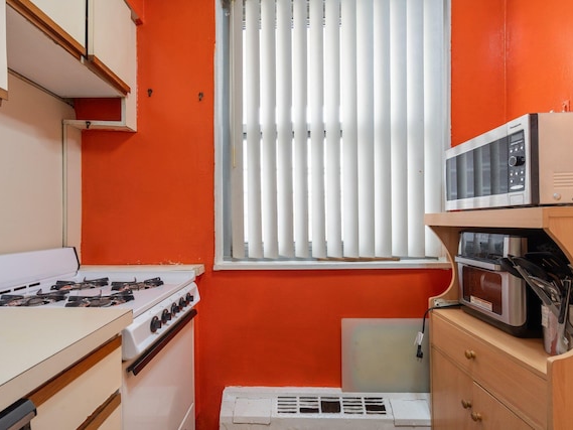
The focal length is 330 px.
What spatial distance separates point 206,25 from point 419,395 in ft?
7.82

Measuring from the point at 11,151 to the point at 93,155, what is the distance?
48cm

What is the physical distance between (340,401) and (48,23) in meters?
2.12

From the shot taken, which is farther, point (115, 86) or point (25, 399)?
point (115, 86)

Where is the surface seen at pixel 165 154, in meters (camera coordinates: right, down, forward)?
(-0.70, -0.35, 1.90)

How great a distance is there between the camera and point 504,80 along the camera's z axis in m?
1.92

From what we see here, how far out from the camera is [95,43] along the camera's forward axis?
139 centimetres

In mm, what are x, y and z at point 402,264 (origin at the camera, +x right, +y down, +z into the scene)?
(649, 278, 1875)

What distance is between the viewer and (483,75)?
192 centimetres

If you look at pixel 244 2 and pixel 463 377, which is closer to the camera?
pixel 463 377

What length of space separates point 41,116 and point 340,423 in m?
2.13

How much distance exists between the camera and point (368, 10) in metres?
1.89

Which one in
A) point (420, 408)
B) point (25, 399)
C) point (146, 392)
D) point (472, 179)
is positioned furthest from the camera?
point (420, 408)

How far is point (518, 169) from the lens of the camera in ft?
3.66

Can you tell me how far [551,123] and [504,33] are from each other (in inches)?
47.6

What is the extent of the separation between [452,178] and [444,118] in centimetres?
53

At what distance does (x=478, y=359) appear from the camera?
1.24m

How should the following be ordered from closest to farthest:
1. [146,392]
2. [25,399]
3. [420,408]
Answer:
1. [25,399]
2. [146,392]
3. [420,408]

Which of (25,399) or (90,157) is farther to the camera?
(90,157)

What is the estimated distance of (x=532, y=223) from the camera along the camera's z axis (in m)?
0.98

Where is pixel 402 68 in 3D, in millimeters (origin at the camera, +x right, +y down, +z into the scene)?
(659, -831, 1902)

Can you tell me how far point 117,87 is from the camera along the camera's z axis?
167 cm

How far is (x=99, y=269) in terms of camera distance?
1747 mm
